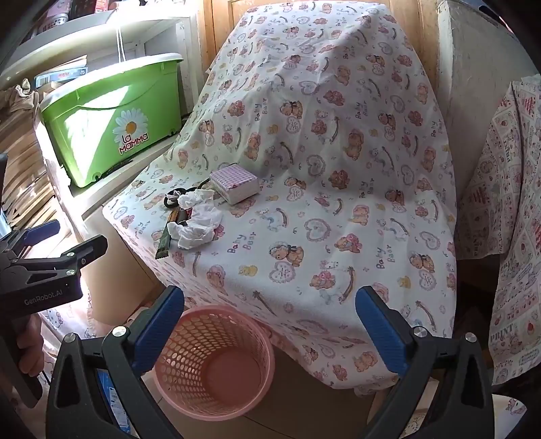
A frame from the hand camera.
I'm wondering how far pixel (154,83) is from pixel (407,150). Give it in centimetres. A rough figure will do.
64 cm
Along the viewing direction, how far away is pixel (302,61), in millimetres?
283 mm
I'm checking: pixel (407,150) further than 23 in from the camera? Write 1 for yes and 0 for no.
0
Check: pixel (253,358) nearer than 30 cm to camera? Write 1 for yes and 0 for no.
0
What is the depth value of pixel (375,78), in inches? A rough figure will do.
10 in
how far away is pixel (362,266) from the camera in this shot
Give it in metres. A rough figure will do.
0.20 m
